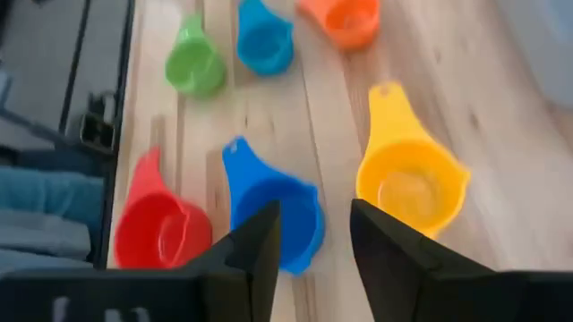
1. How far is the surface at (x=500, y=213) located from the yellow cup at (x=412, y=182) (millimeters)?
68 mm
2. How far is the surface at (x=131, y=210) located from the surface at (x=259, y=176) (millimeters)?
132 mm
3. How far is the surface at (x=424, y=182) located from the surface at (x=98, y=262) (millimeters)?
367 mm
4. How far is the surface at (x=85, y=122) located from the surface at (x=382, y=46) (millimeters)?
369 mm
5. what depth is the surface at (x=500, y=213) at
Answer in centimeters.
22.6 cm
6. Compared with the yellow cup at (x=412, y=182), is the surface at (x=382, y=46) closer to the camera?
no
